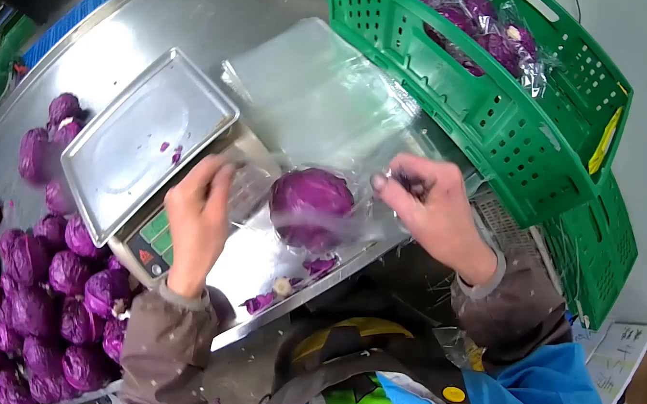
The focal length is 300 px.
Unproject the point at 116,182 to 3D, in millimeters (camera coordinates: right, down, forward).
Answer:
(-360, -36, 423)

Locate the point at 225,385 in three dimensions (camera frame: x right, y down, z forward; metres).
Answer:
(-0.425, 0.858, 1.119)

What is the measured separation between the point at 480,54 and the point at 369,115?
0.266 metres

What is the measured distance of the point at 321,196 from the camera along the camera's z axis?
34.6cm

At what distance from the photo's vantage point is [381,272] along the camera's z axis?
3.962 ft

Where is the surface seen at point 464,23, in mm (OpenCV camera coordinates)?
(304, -362, 475)

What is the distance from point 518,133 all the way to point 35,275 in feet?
2.904

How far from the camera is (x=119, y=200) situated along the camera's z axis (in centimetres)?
41.0

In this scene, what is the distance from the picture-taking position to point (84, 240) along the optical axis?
0.424 meters

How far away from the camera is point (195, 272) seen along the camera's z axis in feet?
0.794

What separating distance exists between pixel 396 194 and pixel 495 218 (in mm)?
913

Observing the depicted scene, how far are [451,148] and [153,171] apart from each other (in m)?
0.551

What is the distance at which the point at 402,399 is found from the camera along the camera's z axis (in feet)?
0.705

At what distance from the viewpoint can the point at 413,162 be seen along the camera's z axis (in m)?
0.219

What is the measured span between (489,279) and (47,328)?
71.9 cm

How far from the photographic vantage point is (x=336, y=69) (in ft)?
1.902

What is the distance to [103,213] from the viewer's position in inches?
15.87

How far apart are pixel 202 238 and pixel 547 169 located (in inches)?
17.81
